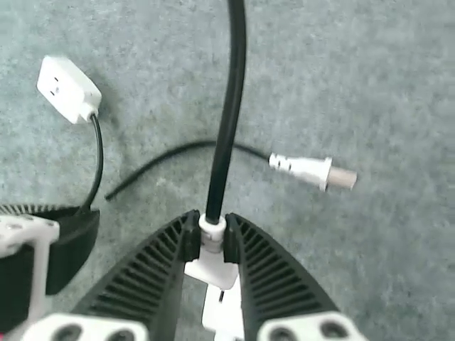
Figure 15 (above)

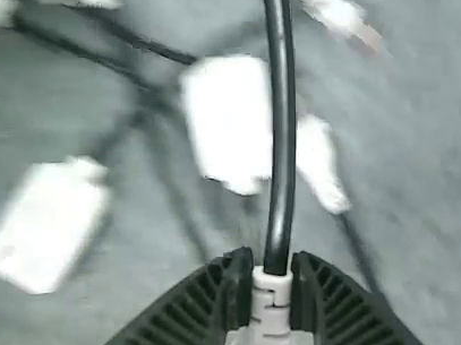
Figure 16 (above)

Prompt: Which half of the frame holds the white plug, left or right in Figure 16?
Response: left

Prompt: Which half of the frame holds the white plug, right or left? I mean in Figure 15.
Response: left

